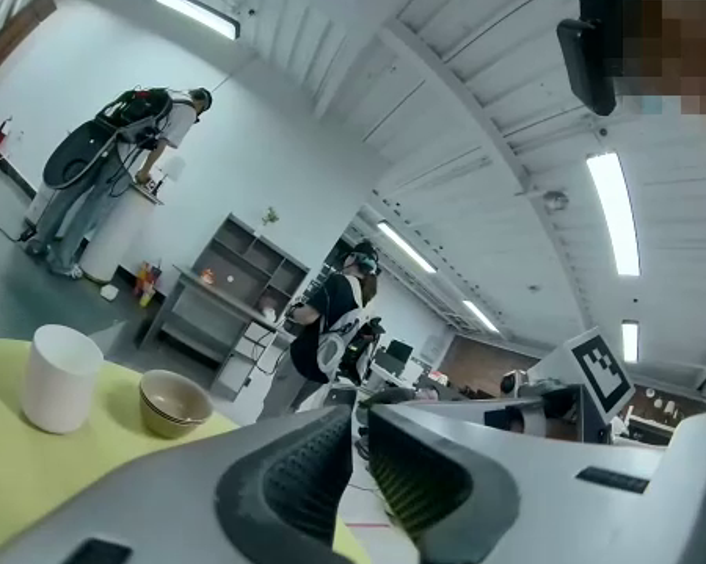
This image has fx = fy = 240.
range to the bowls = 0.31 m
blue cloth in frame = No
